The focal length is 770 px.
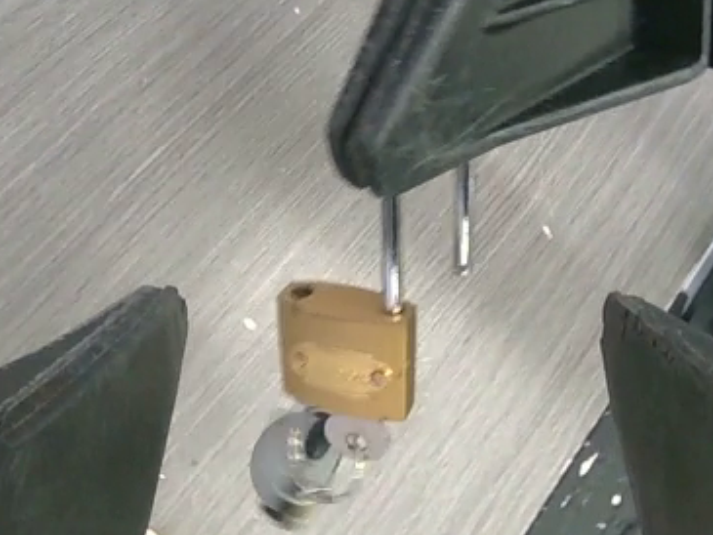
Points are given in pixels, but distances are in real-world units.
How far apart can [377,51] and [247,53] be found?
290mm

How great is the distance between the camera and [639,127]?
1.613ft

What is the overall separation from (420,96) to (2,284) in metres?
0.286

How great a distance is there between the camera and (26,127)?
0.367m

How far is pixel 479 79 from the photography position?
0.135m

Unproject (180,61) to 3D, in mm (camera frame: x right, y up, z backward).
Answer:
(-90, 106, -395)

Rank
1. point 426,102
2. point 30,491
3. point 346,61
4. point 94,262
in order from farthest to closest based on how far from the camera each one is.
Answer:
1. point 346,61
2. point 94,262
3. point 426,102
4. point 30,491

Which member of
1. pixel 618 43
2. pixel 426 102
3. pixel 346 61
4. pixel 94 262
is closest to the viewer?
pixel 426 102

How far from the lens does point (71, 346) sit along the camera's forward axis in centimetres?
11.3

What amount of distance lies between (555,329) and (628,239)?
8.1cm

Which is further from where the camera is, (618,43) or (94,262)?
(94,262)

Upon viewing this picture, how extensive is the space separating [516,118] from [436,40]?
26mm

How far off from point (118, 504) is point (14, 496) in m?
0.033

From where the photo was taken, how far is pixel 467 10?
12.7 cm

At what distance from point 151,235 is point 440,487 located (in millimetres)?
199

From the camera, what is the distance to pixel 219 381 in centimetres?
38.3

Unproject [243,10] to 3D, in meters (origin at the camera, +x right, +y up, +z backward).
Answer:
(-0.061, 0.139, -0.410)

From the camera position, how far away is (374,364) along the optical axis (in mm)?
153

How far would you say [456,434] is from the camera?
421mm

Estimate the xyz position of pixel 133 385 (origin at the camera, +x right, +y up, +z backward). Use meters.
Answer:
(-0.035, -0.018, -0.124)

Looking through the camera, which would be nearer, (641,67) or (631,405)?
(631,405)

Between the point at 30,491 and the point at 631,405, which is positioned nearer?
the point at 30,491

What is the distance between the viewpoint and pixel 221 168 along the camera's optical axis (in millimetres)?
395
